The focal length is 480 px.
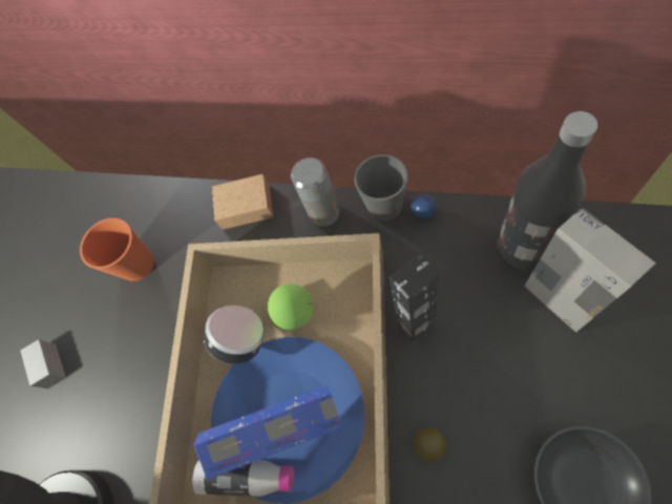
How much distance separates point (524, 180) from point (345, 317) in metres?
0.328

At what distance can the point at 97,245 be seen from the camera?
31.11 inches

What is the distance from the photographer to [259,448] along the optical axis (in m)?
0.595

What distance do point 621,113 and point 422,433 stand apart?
0.861m

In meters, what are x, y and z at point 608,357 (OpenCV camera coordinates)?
(0.374, 0.145, 0.657)

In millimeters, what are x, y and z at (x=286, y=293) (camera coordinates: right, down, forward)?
(-70, 58, 671)

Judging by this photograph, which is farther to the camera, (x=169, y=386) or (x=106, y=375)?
(x=106, y=375)

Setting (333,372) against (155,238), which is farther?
(155,238)

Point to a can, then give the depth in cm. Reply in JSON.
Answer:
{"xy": [233, 334], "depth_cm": 67.9}

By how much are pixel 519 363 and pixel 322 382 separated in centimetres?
28.0

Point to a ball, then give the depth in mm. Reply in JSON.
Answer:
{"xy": [429, 444], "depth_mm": 611}

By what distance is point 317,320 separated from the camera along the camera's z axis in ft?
2.438

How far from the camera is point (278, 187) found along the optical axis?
2.809 ft

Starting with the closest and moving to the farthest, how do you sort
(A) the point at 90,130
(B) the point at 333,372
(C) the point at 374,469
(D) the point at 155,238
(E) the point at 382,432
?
1. (E) the point at 382,432
2. (C) the point at 374,469
3. (B) the point at 333,372
4. (D) the point at 155,238
5. (A) the point at 90,130

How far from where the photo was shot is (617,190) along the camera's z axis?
132.1 cm

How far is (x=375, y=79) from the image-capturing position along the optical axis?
1077 millimetres

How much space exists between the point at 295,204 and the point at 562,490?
0.574 meters

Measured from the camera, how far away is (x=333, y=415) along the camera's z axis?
1.988 feet

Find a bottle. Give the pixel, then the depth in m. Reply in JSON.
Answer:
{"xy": [546, 195], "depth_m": 0.543}

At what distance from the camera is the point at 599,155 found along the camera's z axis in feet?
3.928
